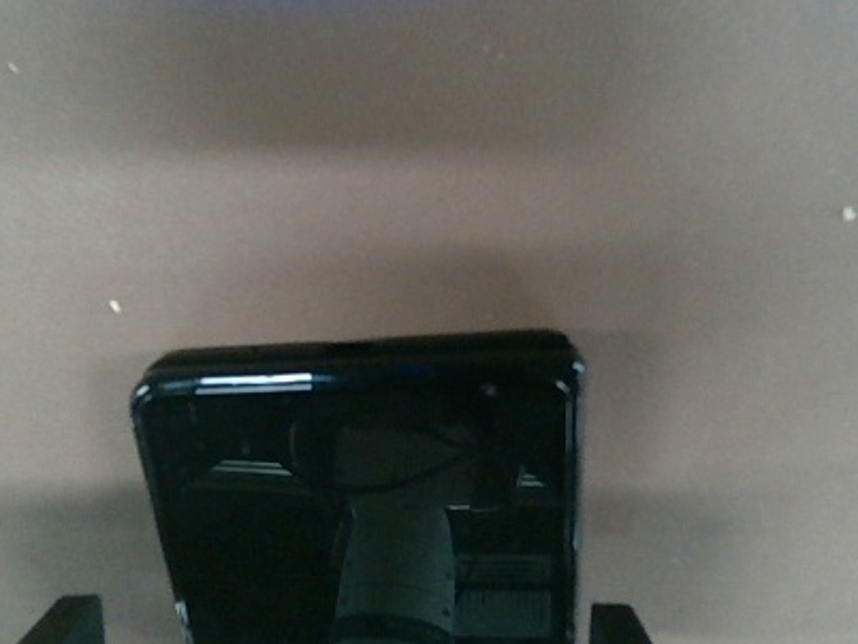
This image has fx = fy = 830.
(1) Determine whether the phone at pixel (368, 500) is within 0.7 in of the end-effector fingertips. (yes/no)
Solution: No.
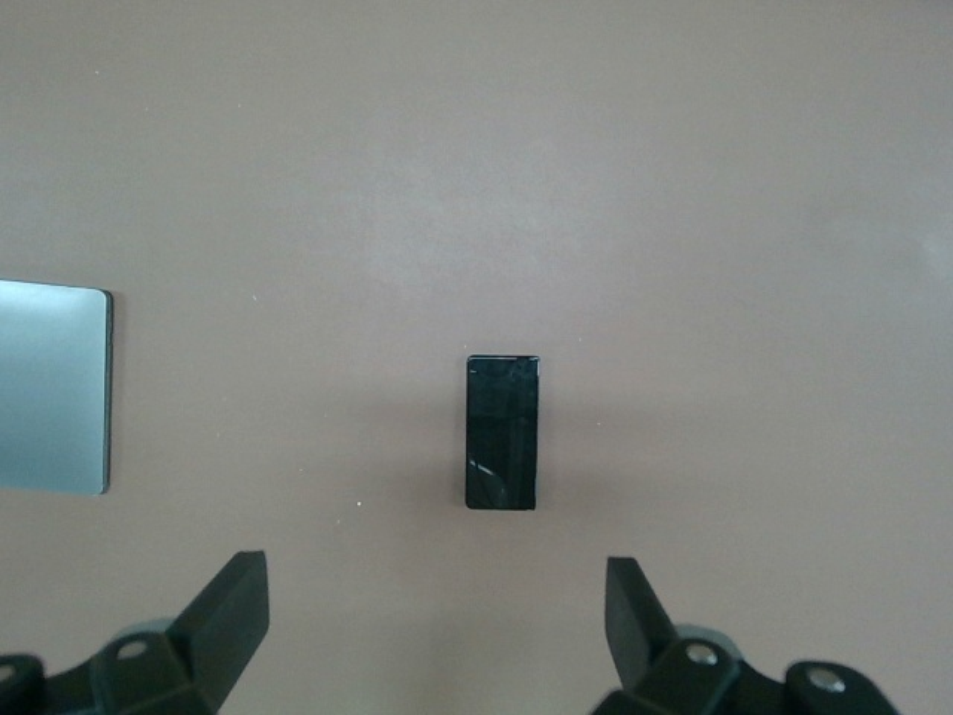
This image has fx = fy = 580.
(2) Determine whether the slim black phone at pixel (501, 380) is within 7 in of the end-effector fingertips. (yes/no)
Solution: No.
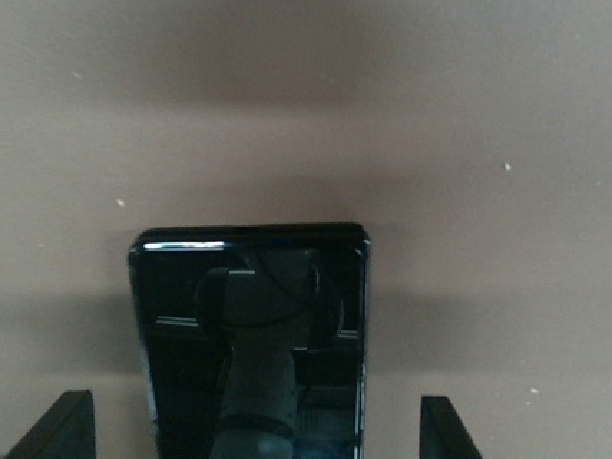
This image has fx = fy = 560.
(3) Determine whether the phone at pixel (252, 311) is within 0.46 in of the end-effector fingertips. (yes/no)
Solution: No.
